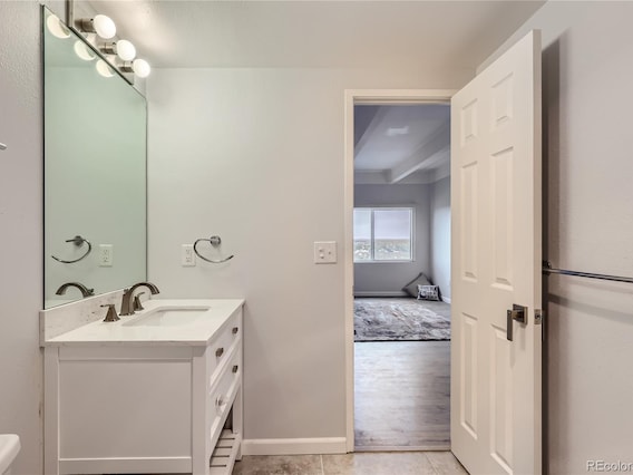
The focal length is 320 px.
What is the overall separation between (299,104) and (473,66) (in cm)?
105

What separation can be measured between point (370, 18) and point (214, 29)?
2.43 feet

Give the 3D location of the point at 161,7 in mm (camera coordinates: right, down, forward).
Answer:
(-685, -1011, 1392)

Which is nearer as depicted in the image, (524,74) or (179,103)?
(524,74)

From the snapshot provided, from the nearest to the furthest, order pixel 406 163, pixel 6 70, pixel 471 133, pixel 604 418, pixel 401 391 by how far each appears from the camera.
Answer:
pixel 6 70
pixel 604 418
pixel 471 133
pixel 401 391
pixel 406 163

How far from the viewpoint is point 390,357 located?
3.48 metres

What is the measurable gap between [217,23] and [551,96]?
1.51 m

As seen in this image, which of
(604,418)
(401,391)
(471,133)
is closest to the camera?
(604,418)

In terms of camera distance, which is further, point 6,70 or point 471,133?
point 471,133

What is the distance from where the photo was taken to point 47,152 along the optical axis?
1135 mm

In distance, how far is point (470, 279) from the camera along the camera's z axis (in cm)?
171

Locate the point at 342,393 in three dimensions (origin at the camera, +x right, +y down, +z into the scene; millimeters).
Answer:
(150, 916, 1915)

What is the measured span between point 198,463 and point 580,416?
1430 mm

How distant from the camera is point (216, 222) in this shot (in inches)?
74.1

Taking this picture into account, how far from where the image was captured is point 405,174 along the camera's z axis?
6079 mm

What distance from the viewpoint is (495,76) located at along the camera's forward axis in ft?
4.92

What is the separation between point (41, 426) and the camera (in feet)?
3.64

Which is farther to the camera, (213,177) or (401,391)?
(401,391)

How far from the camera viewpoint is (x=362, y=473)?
1.73 meters

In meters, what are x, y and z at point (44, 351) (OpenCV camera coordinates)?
(-0.98, 0.41, 1.12)

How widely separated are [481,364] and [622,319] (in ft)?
2.13

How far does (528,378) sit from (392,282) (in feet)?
19.0

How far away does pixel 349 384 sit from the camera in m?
1.91
